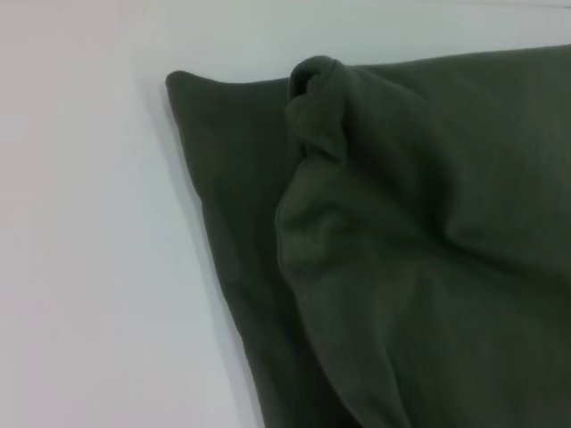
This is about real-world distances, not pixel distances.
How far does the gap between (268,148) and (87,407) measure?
0.132 metres

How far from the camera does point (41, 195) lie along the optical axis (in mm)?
221

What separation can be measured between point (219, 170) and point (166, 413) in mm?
103

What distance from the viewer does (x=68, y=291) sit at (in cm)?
20.6

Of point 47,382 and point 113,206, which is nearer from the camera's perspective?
point 47,382

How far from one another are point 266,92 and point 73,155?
0.311 ft

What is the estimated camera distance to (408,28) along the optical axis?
0.324 metres

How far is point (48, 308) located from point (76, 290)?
11 millimetres

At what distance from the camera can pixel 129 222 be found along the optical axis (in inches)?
8.85

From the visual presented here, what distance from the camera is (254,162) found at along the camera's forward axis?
0.249 m

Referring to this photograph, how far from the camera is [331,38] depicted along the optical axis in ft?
1.000

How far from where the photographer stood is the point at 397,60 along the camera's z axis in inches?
12.15

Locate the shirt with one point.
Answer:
(401, 268)

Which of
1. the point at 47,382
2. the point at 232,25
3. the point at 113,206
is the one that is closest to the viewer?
the point at 47,382

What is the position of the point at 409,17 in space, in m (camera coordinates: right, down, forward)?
(0.078, -0.120, 0.329)

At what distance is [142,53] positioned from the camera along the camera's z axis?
0.879ft

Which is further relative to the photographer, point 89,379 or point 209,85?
point 209,85

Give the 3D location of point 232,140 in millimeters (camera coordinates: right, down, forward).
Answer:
(-22, -36, 252)
